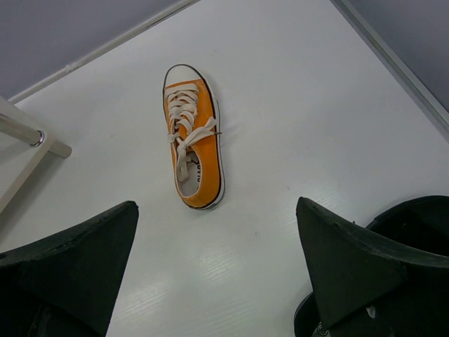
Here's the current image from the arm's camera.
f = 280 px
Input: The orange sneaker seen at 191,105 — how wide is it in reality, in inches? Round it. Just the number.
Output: 3
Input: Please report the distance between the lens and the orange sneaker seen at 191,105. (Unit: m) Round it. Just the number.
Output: 0.41
